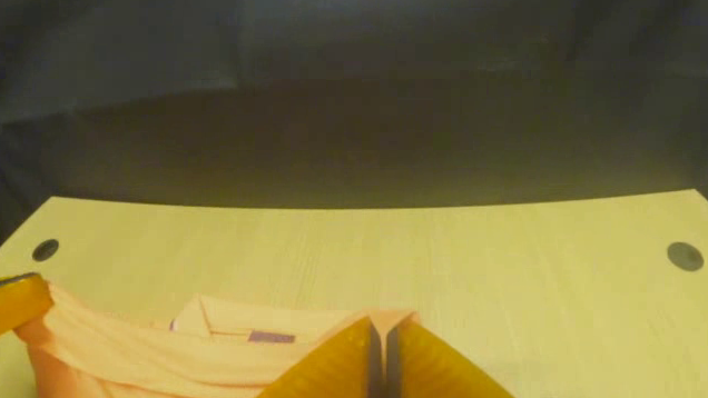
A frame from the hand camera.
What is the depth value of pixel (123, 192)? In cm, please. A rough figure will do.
45 cm

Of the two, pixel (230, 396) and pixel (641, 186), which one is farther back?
pixel (641, 186)

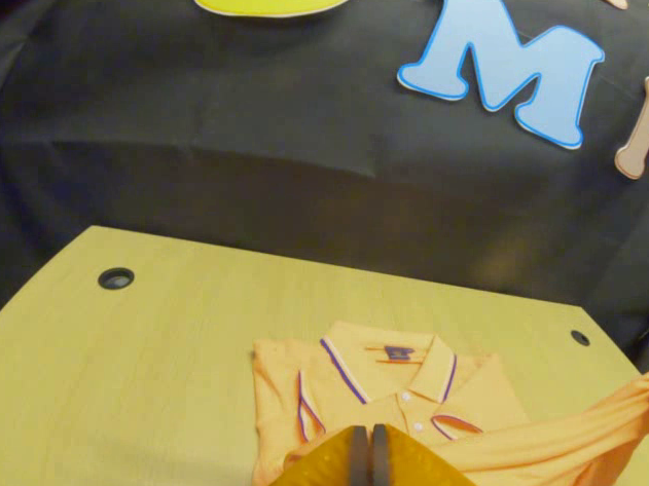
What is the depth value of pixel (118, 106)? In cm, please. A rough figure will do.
46 cm

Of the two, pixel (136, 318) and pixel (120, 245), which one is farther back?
pixel (120, 245)

